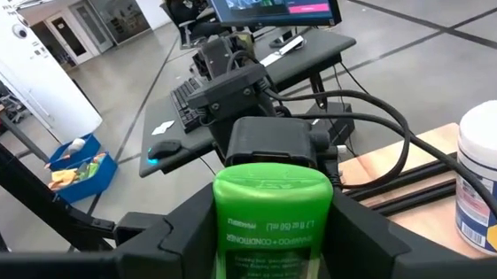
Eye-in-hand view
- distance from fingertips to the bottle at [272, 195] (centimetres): 2.9
